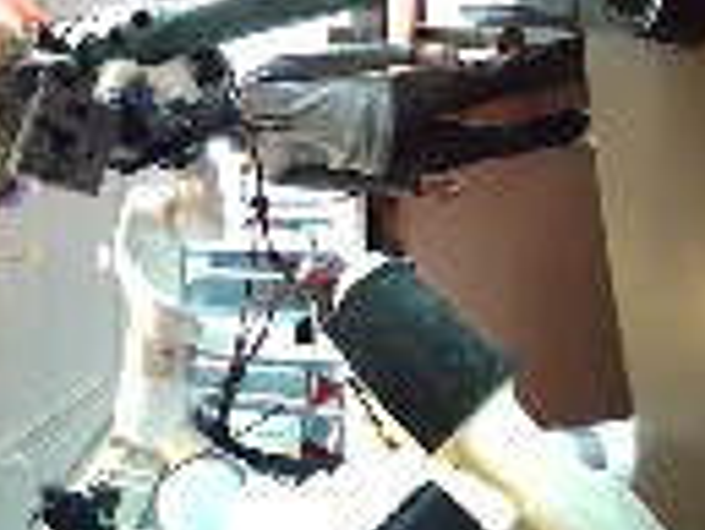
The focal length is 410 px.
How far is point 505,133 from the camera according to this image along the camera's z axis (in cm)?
143.0

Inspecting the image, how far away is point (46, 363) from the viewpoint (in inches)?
90.16

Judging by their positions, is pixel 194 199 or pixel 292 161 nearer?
pixel 194 199

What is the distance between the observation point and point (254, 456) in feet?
1.69

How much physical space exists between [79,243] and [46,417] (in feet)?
4.48

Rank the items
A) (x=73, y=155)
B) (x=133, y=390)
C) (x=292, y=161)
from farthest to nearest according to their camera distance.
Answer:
1. (x=292, y=161)
2. (x=133, y=390)
3. (x=73, y=155)

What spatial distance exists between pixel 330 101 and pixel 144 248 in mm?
946

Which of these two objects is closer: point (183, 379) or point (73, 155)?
point (73, 155)

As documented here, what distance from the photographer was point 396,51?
128.7 cm

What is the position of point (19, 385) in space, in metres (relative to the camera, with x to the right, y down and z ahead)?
(-1.936, 0.872, 1.986)

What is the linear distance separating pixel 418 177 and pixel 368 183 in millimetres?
181

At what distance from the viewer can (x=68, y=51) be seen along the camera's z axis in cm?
25.1

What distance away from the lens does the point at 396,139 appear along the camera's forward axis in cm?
133.7

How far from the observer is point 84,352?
2847 millimetres

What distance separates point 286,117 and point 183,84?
1.06m

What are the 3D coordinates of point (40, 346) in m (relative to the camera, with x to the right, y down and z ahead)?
(-1.960, 0.648, 2.216)

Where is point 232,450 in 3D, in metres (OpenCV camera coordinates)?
(-0.131, 0.238, 0.503)

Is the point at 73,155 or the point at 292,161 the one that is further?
the point at 292,161

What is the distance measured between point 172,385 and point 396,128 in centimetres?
108.7

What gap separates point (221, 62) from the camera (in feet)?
1.08

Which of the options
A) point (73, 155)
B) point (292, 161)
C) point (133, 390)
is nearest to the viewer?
point (73, 155)

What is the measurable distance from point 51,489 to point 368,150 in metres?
1.21

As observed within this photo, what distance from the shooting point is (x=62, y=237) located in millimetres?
2433
